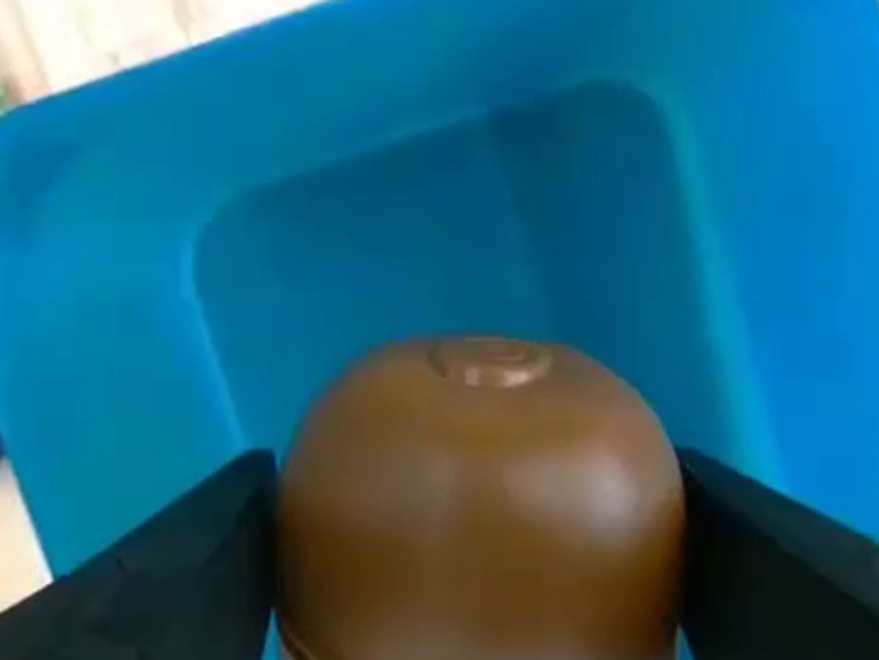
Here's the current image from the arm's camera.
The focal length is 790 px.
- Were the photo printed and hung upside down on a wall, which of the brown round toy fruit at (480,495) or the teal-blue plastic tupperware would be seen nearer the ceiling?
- The brown round toy fruit.
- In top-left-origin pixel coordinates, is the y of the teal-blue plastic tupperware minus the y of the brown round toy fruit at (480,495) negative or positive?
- Negative.
